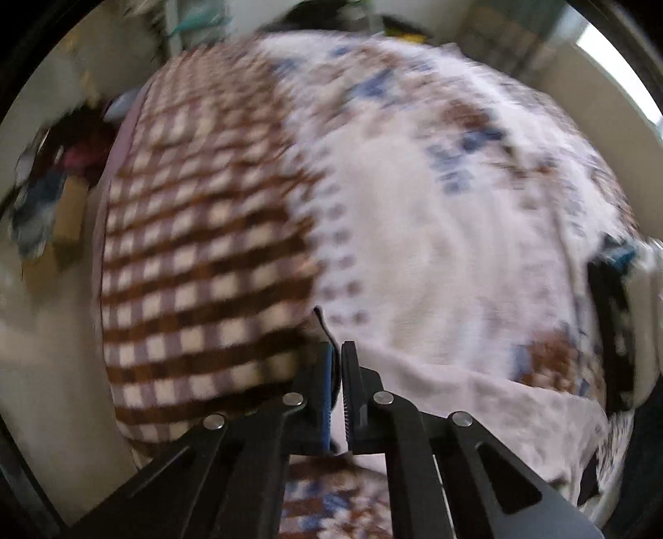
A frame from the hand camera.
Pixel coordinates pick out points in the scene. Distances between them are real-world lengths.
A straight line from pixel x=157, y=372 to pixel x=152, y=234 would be 104 millimetres long.
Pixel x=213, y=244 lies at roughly 163 millimetres from the camera.
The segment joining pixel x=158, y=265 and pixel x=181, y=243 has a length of 24 millimetres.
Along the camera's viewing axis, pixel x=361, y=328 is 159 millimetres out.
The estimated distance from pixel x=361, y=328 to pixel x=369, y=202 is 95 millimetres.
